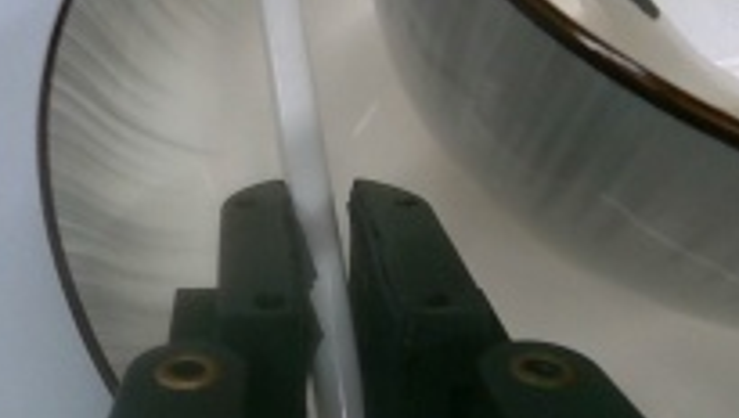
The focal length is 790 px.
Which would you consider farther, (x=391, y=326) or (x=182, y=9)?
(x=182, y=9)

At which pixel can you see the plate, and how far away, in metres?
(171, 127), 0.134 metres

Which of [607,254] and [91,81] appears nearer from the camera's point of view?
[607,254]

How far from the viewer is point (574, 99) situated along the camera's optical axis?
0.261ft

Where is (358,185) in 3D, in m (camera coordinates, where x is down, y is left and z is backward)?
(-0.003, 0.002, -0.097)

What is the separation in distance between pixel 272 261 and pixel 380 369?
0.016m

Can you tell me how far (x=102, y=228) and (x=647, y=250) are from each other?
0.235 ft

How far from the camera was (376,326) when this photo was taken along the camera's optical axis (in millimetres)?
81

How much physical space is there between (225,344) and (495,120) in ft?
0.128

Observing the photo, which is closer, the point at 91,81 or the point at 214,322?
the point at 214,322

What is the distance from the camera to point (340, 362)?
8.7 cm

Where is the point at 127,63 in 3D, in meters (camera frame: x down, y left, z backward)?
(-0.025, 0.041, -0.129)

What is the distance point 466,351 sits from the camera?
0.074 meters

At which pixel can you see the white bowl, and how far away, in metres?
[650,167], 0.080 metres

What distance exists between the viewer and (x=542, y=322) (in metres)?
0.135

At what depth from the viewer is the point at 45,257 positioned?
131 mm

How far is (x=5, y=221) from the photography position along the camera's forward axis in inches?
5.24

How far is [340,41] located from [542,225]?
0.241 feet

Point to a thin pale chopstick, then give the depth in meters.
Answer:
(301, 145), 0.099 meters

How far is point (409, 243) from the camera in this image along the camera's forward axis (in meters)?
0.087
